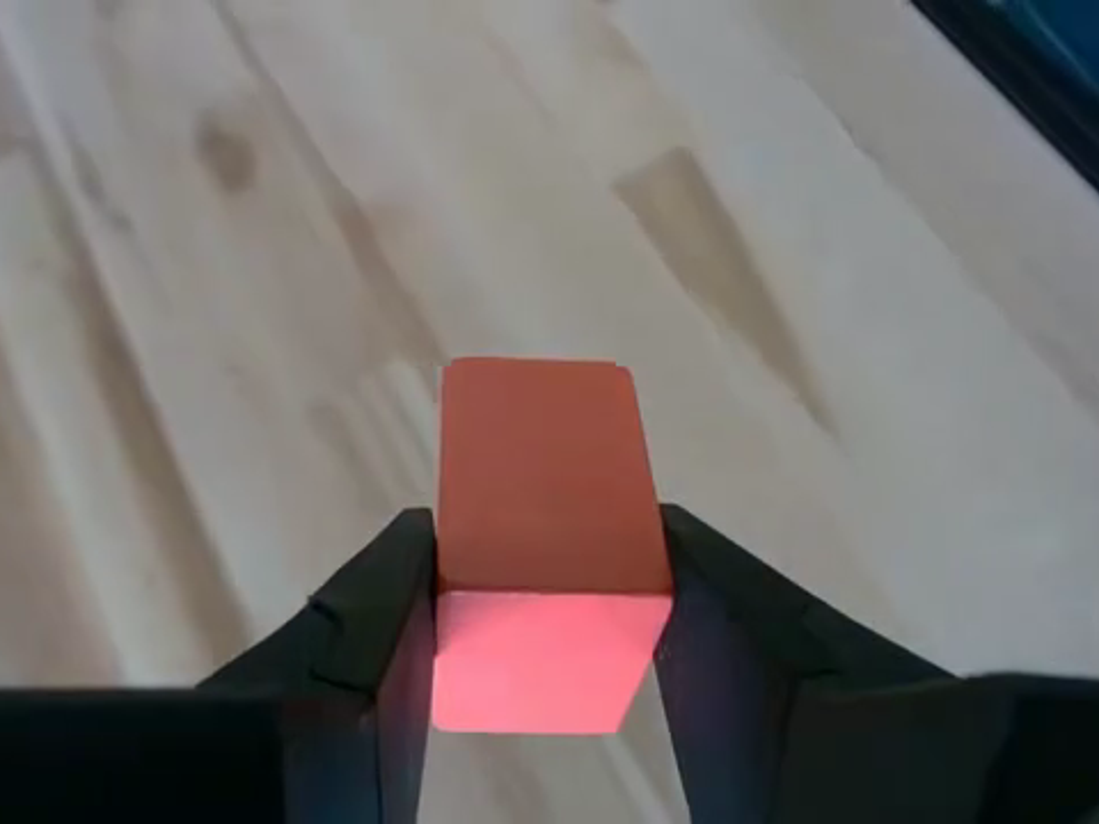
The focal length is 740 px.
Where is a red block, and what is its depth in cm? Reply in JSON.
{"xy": [534, 468], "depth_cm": 10.5}
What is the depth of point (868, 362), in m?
0.24
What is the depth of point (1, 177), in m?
0.30
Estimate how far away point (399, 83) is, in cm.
29.3
